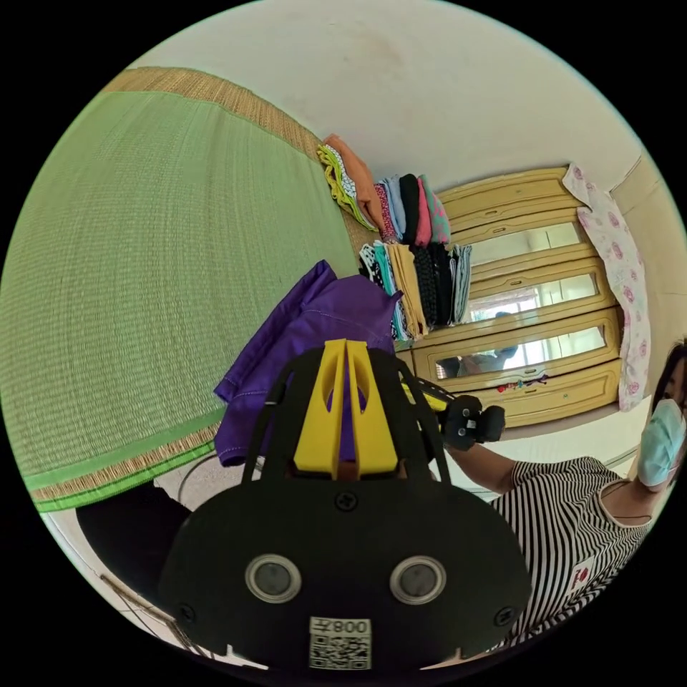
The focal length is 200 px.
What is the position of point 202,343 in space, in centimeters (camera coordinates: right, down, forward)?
(-16.8, -0.7, 19.8)

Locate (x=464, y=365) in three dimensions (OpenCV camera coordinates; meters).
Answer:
(0.784, 0.105, 1.196)

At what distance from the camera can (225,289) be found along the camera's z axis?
0.232 m

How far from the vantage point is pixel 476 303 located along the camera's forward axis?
3.572ft

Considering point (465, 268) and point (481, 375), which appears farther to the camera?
point (481, 375)

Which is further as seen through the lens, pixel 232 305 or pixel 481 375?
pixel 481 375

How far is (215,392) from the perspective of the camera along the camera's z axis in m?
0.199

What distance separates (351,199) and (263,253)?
419 millimetres

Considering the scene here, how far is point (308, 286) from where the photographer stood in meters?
0.360

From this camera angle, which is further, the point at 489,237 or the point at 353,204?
the point at 489,237

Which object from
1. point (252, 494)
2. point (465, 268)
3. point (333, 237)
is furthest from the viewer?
point (465, 268)

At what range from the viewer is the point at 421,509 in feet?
0.142

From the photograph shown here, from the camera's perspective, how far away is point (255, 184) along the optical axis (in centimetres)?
28.6

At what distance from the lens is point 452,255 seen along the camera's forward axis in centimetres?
78.2

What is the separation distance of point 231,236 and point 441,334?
50.31 inches

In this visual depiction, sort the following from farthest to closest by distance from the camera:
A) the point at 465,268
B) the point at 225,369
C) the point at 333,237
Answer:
the point at 465,268, the point at 333,237, the point at 225,369

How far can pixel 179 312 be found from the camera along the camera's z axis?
7.07 inches

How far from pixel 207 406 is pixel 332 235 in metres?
0.488

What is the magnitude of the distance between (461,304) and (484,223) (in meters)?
0.685

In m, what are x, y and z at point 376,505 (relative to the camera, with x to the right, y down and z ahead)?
(0.008, 0.043, 0.045)

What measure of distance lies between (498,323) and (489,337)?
4.12 inches

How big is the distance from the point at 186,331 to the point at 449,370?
139.6 centimetres

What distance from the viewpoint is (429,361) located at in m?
1.304
